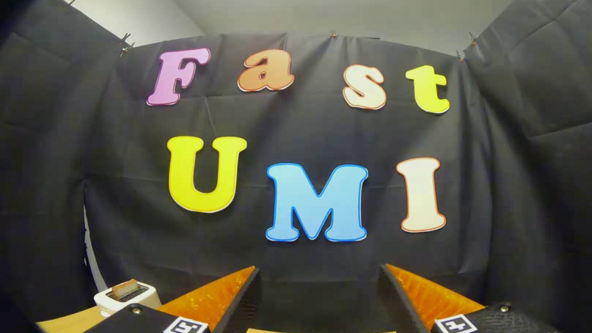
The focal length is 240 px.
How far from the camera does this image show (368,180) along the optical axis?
2.639ft

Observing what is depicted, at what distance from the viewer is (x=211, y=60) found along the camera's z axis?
0.995 metres

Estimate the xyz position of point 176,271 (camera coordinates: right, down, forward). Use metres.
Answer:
(-0.478, 0.453, 0.770)

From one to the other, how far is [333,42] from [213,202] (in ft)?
3.088

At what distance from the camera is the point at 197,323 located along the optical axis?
0.071 metres

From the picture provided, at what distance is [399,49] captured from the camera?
941 mm

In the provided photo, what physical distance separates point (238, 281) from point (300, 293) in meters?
0.742

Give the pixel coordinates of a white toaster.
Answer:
(125,297)

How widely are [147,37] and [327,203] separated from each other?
2.342 meters

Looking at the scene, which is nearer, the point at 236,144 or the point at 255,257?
the point at 255,257

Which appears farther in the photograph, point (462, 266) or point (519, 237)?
point (462, 266)

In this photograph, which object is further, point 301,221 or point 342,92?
point 342,92

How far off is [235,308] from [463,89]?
1.150 metres

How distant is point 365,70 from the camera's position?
91.6cm

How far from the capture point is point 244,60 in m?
0.980

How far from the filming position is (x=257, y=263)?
0.765 metres

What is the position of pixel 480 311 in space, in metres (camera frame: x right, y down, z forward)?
(0.074, 0.069, 0.058)

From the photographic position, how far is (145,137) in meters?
0.912
